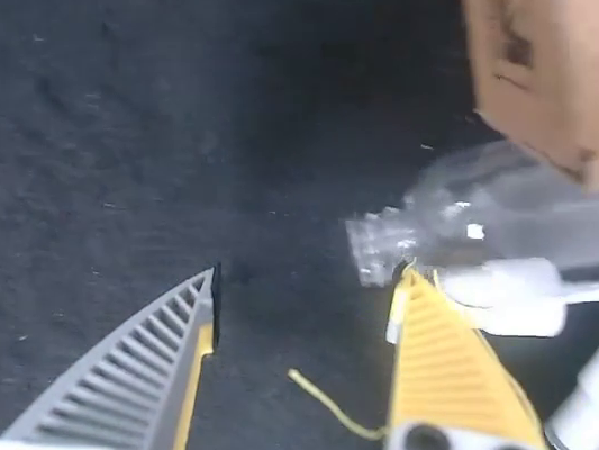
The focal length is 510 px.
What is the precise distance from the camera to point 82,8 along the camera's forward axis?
0.430 feet

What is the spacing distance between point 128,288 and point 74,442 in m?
0.09

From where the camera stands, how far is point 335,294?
16.8 centimetres

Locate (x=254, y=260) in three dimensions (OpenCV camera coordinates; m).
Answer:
(-0.014, 0.011, 0.162)

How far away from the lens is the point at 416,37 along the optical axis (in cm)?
13.7

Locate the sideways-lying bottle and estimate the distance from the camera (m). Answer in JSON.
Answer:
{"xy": [487, 204], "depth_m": 0.149}

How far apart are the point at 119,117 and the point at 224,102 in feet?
0.10

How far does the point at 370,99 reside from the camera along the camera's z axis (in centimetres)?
14.3

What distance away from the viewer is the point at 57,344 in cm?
17.2

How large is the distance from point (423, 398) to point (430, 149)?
0.257 ft

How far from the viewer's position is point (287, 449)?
193 mm

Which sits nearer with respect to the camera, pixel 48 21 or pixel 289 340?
pixel 48 21

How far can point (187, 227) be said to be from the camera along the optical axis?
157mm

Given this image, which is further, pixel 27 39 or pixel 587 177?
pixel 27 39

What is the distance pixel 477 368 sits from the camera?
101 mm

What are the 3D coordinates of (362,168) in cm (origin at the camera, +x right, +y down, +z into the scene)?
(1.9, -1.7, 15.1)

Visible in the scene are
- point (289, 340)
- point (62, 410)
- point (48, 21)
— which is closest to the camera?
point (62, 410)

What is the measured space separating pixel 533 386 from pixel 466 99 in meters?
0.11
